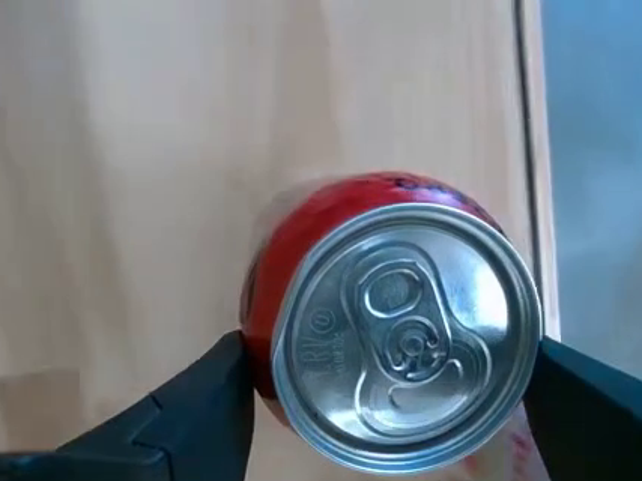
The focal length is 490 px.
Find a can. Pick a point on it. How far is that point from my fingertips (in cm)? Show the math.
Where the fingertips would meet: at (400, 353), depth: about 10.9 cm
Can: at (393, 308), depth: about 8.9 cm
Forward = object depth - fingertip depth = 8.9 - 10.9 = -2.0 cm
Right of the fingertips: about -0.3 cm
Down from the fingertips: about -1.2 cm
Total distance = sqrt(forward^2 + right^2 + down^2) = sqrt((-2.0)^2 + (-0.3)^2 + (-1.2)^2) = 2.4 cm
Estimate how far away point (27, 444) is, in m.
0.24
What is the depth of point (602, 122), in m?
1.12
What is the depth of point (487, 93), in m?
0.24
